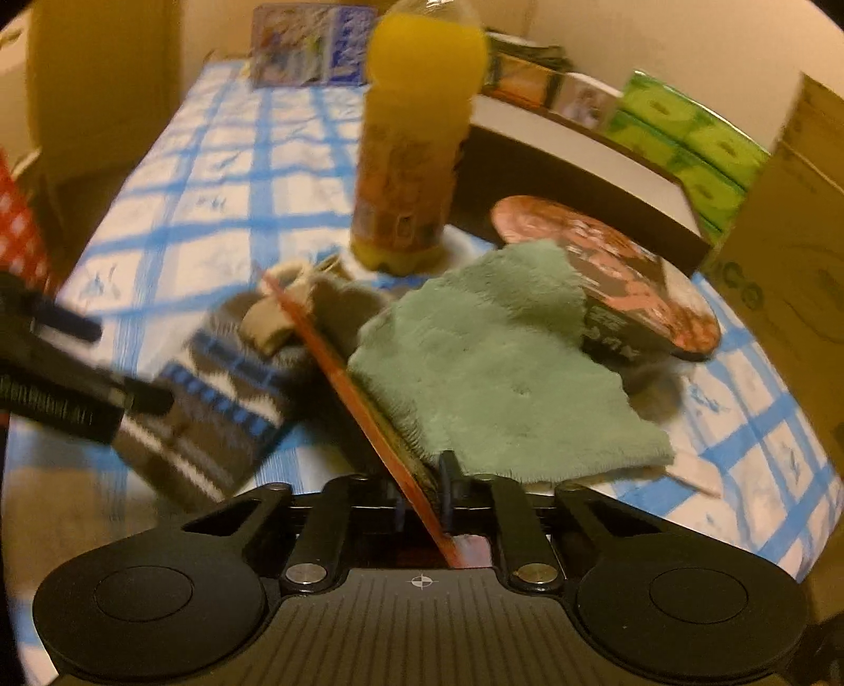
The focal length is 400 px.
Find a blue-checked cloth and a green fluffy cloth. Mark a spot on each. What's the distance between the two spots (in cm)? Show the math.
Blue-checked cloth: pixel (250, 174), depth ≈ 41.2 cm
Green fluffy cloth: pixel (476, 365), depth ≈ 23.6 cm
Offset in the image plane ≈ 33.7 cm
Depth offset = 41.2 - 23.6 = 17.6 cm
Straight-line distance = √(offset in the image plane² + depth offset²) = √(33.7² + 17.6²) = 38.0 cm
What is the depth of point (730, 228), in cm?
43.7
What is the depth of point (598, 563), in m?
0.061
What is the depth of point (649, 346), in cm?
24.1
